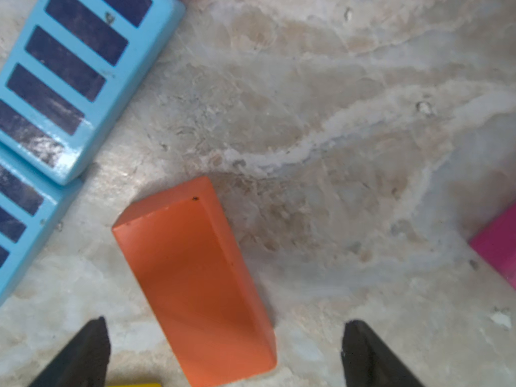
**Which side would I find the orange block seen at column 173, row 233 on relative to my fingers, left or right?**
Left

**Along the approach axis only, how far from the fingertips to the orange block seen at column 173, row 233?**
1.4 centimeters

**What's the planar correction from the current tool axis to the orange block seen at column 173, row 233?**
Left by 1.7 centimeters, up by 2.3 centimeters

